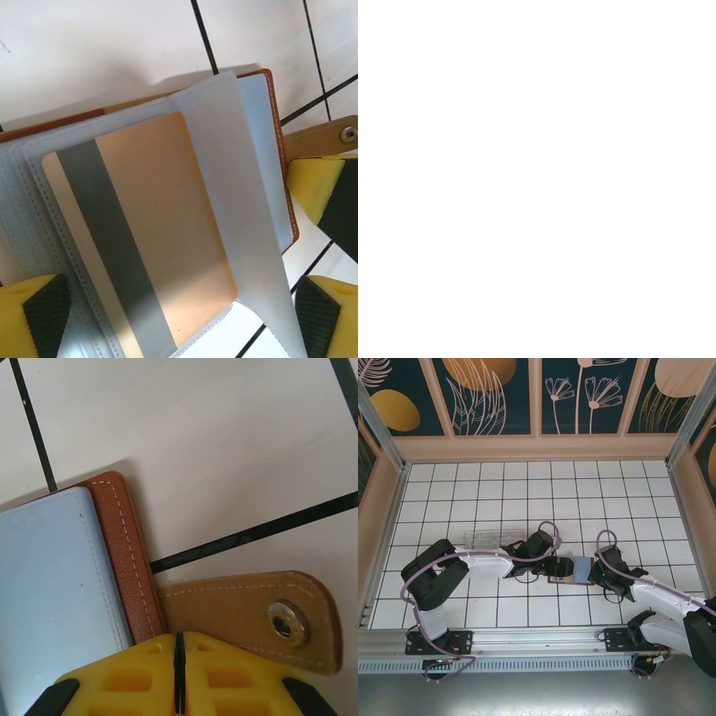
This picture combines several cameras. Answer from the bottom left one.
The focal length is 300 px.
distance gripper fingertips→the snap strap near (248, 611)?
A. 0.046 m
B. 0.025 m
B. 0.025 m
